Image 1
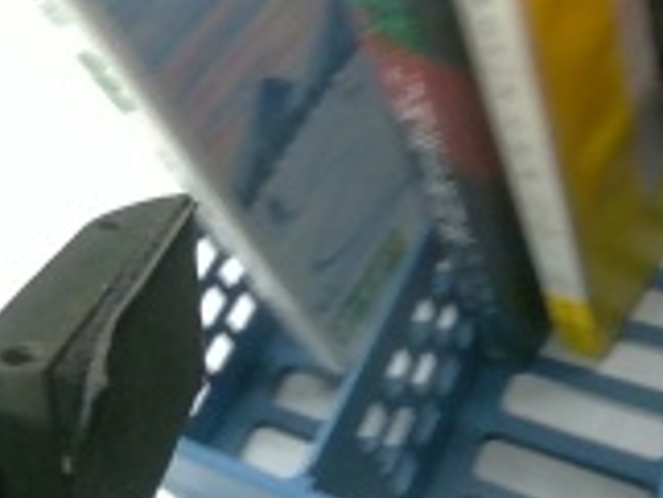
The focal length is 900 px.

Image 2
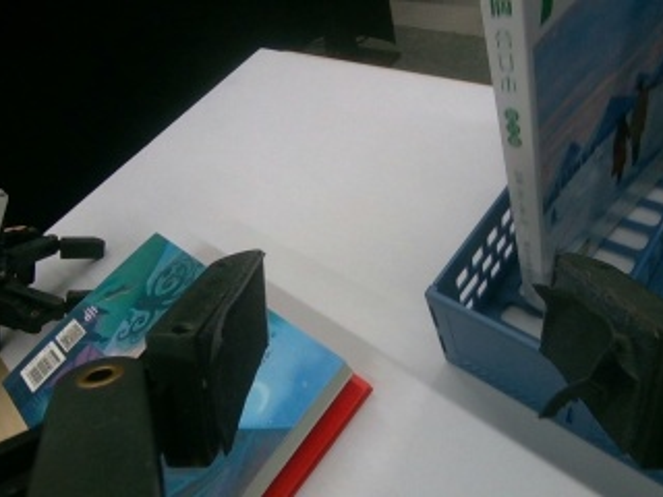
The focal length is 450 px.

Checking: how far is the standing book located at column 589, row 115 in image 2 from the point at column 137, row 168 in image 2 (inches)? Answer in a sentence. Taking depth into account, the standing book located at column 589, row 115 in image 2 and the point at column 137, row 168 in image 2 are 20.8in apart.
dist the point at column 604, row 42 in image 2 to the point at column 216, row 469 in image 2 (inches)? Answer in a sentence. The direct distance between the point at column 604, row 42 in image 2 and the point at column 216, row 469 in image 2 works out to 12.2in.
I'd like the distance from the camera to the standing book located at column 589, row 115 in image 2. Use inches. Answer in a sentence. The standing book located at column 589, row 115 in image 2 has a depth from the camera of 8.8in.
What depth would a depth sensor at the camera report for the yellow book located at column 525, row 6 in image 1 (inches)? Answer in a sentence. Measured from the camera, the yellow book located at column 525, row 6 in image 1 is 7.3in away.
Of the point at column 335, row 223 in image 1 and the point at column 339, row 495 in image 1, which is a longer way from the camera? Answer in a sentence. Depth comparison of the point at column 335, row 223 in image 1 and the point at column 339, row 495 in image 1: the farther is the point at column 335, row 223 in image 1.
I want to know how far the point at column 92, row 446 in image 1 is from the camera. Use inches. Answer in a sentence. Looking through the camera, the point at column 92, row 446 in image 1 is about 2.9in away.
